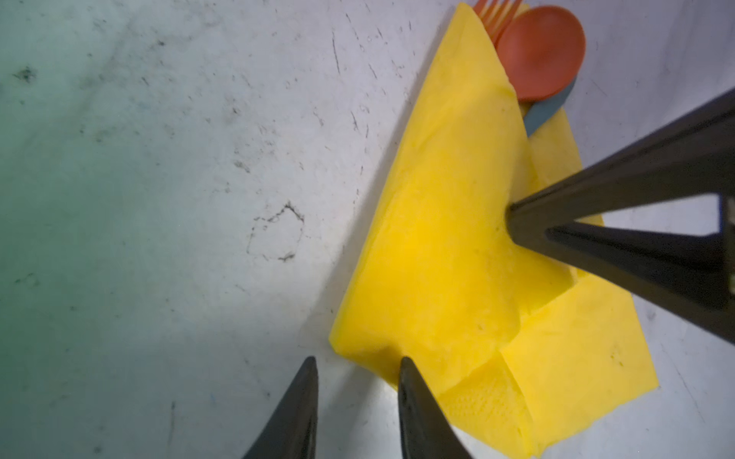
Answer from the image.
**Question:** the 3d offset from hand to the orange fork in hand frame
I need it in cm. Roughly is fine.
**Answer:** 7 to the right / 12 up / 10 forward

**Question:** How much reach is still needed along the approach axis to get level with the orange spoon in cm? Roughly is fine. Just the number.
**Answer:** 9

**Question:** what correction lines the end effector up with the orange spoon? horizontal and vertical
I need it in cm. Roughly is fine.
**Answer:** 9 to the right / 11 up

